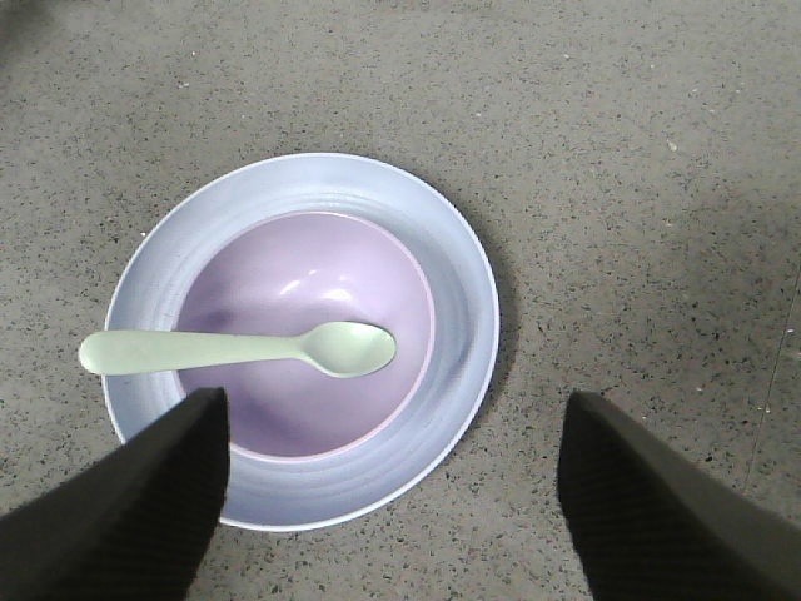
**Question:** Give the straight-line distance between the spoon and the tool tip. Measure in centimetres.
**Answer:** 22.3

